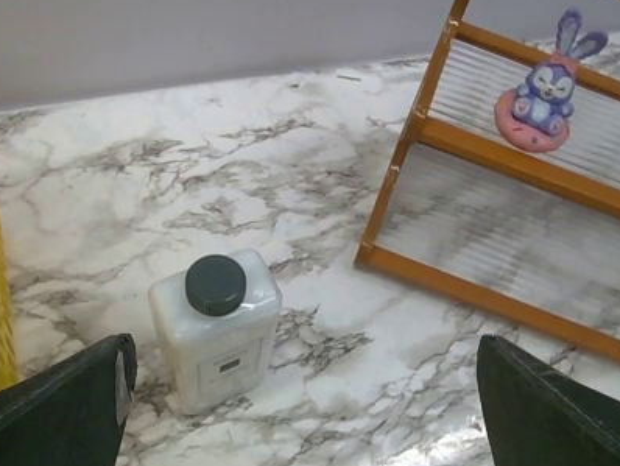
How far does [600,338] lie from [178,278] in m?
0.399

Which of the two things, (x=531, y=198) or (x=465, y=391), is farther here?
(x=531, y=198)

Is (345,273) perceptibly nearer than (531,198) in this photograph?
Yes

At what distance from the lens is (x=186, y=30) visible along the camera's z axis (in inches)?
24.58

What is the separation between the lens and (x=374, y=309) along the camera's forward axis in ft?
1.850

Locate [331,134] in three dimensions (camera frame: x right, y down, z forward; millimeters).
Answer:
(23, -105, 668)

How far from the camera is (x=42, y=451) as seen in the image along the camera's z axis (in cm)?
10.2

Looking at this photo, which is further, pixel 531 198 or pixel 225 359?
pixel 531 198

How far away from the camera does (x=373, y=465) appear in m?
0.488

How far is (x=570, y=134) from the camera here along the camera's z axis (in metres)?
0.502

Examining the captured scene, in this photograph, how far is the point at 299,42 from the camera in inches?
27.04

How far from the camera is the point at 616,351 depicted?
0.548 m

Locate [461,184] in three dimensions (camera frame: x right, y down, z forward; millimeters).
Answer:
(163, -51, 656)

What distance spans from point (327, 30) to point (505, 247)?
0.998ft

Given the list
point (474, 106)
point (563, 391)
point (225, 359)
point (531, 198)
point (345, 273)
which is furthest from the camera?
point (531, 198)

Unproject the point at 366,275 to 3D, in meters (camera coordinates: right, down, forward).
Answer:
(0.055, 0.041, 0.582)

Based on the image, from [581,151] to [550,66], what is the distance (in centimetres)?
7.9

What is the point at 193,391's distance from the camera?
0.433 m

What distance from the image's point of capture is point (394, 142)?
0.676 metres

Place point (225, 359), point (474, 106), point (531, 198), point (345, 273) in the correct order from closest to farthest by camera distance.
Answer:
point (225, 359) < point (474, 106) < point (345, 273) < point (531, 198)

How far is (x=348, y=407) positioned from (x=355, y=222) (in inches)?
7.45

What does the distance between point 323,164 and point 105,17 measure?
0.815ft

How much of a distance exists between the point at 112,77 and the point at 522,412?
2.015 feet
